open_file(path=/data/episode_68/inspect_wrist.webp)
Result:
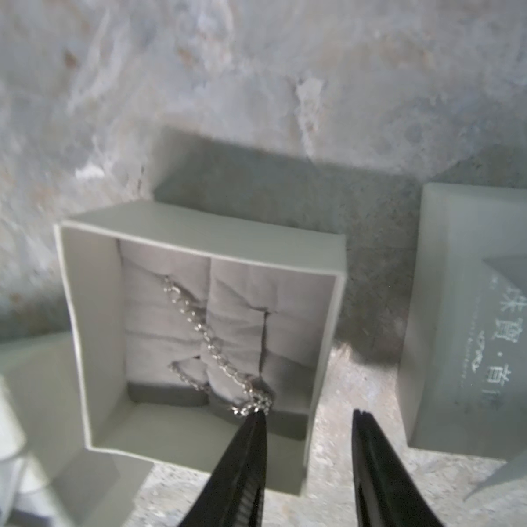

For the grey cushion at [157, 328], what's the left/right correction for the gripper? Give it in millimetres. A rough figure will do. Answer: 55 millimeters to the left.
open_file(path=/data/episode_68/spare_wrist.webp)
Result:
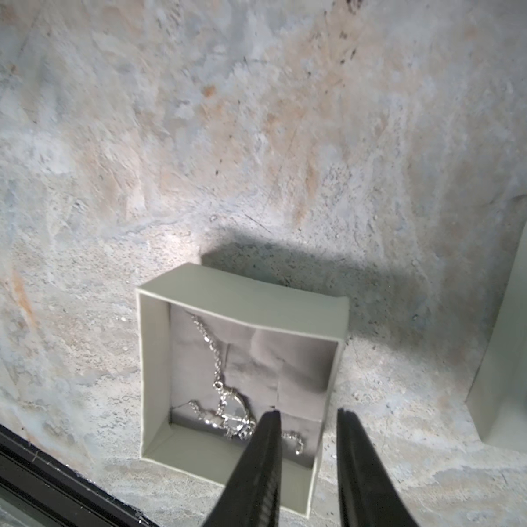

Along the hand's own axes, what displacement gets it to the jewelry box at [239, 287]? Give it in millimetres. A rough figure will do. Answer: 27 millimeters to the left, 24 millimeters up, 41 millimeters forward.
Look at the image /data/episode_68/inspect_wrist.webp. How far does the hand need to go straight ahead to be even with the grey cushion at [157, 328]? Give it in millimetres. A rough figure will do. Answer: About 25 millimeters.
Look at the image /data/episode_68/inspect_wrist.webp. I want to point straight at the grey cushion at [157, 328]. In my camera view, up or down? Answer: Up.
